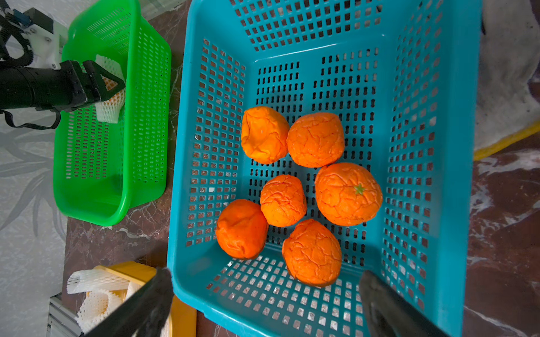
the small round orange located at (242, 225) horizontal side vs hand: left
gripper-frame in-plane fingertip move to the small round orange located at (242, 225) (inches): 1.1 left, 2.9 down
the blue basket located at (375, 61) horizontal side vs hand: right
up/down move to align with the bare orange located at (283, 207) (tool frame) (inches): 1.8 down
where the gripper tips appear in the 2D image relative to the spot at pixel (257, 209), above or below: below
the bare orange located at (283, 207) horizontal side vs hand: right
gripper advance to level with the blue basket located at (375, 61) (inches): 8.0
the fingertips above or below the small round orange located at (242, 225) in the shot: below
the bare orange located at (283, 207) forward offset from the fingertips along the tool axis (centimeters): 11.3
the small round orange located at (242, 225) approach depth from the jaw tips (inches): 4.6
